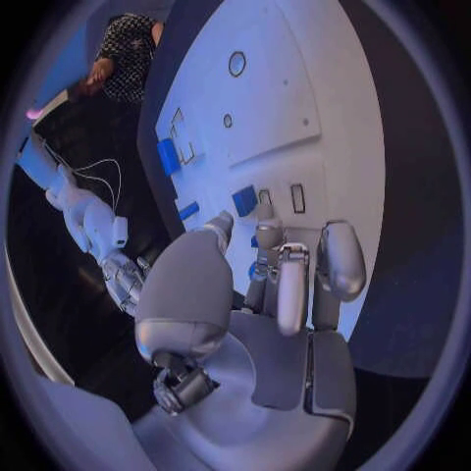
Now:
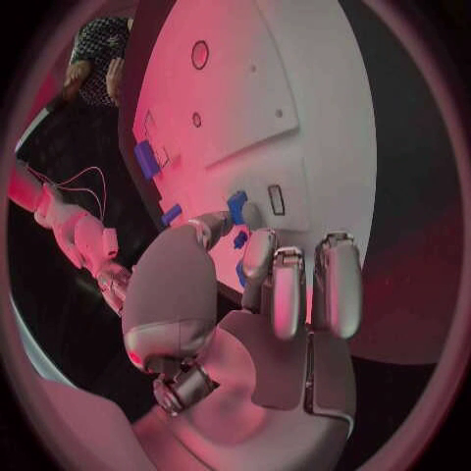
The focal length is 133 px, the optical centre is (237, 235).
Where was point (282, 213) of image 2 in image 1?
[302, 211]
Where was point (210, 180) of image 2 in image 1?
[233, 178]
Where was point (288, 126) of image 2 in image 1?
[312, 133]
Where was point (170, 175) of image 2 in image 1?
[192, 172]
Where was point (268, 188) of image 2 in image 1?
[291, 187]
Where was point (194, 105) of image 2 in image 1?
[227, 107]
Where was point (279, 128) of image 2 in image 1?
[304, 134]
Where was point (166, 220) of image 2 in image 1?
[181, 217]
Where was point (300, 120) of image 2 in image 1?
[322, 128]
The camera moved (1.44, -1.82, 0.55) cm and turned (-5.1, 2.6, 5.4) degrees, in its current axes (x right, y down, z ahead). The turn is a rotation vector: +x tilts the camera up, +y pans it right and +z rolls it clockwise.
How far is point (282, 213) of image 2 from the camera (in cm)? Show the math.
In image 1: (302, 211)
Lens distortion: too large to triangulate
Depth by eye ≈ 11.3 cm
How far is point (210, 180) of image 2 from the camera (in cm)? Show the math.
In image 1: (233, 178)
Lens distortion: too large to triangulate
Depth by eye ≈ 15.1 cm
